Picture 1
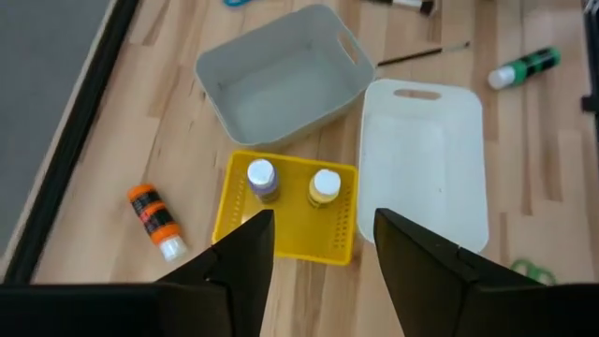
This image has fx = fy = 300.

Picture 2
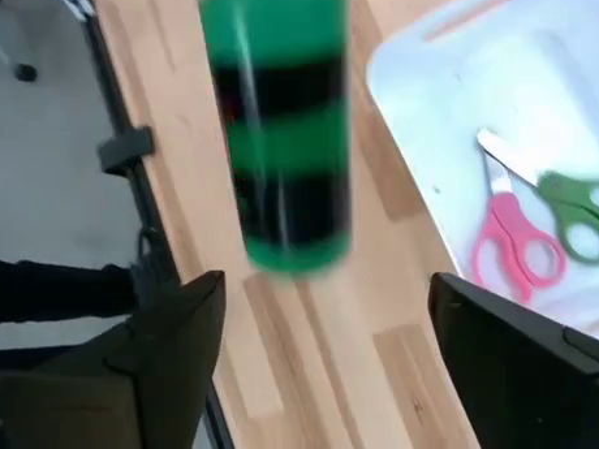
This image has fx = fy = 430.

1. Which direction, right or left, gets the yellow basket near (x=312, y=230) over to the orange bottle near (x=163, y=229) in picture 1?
left
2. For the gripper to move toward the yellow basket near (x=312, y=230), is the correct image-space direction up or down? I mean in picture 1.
down
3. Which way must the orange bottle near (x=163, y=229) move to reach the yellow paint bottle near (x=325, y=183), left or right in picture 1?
right
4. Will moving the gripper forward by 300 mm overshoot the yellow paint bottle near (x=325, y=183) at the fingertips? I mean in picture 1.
yes
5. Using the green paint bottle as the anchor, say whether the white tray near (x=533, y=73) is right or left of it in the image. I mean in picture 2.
right
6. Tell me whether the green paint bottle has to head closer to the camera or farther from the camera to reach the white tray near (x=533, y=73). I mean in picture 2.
farther
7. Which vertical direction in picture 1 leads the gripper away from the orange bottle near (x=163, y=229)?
up
